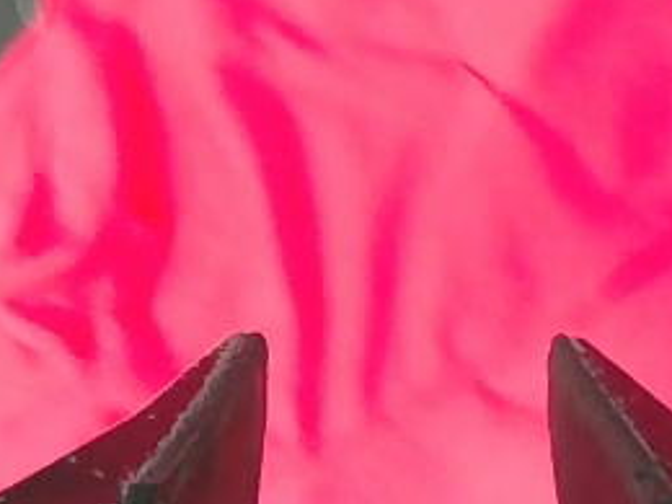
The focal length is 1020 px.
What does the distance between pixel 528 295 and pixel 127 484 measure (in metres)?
0.160

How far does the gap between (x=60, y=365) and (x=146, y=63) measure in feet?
0.285

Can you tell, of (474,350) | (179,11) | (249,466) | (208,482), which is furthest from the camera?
(179,11)

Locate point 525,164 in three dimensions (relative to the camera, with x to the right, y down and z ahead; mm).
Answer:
(45, -21, 237)

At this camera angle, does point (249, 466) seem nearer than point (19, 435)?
Yes

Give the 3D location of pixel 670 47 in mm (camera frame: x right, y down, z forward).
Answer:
(76, -46, 223)

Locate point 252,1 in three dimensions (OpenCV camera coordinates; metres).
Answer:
(-0.021, -0.064, 0.260)

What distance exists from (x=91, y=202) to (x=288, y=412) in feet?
0.252

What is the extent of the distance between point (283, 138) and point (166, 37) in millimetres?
43

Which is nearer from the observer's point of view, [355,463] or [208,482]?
[208,482]

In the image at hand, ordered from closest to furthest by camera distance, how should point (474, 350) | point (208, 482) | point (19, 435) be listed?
point (208, 482)
point (474, 350)
point (19, 435)

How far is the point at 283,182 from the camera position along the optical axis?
25.9cm

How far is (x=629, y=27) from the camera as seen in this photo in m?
0.226

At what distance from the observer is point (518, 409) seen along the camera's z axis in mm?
243

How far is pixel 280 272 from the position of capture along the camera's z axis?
0.261 metres

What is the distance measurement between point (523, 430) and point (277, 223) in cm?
8.0

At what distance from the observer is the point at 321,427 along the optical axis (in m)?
0.261

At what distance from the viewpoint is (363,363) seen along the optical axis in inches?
10.06

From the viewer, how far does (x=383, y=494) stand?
25.8 centimetres

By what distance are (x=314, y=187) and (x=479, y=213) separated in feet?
0.142

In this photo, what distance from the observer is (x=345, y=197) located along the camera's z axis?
253 millimetres

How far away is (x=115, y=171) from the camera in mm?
274

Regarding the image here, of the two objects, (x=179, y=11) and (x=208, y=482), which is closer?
(x=208, y=482)
